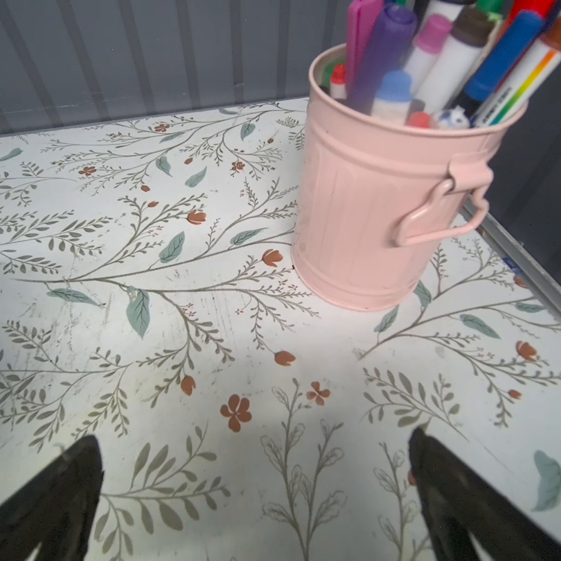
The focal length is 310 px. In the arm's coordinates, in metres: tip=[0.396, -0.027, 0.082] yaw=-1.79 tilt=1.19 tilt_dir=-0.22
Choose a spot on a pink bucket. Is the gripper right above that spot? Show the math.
Pink bucket: at (376, 204)
Where the gripper would land: (264, 498)
Gap right in the picture ≈ 0.053 m
Gap up in the picture ≈ 0.099 m
Picture right, in the arm's axes = (cos(yaw), sin(yaw)) = (cos(-1.79), sin(-1.79)) = (-0.217, -0.976)
Picture up, in the arm's axes = (-sin(yaw), cos(yaw)) = (0.976, -0.217)
Move = gap right × picture right + gap up × picture up = 0.053 × (-0.217, -0.976) + 0.099 × (0.976, -0.217) = (0.085, -0.073) m
Goal = tip + move = (0.396, -0.027) + (0.085, -0.073) = (0.481, -0.100) m
Distance to move = √(0.085² + (-0.073)²) = 0.112 m
Lined up (within 0.02 m)? 0.112 ≥ 0.02, so no
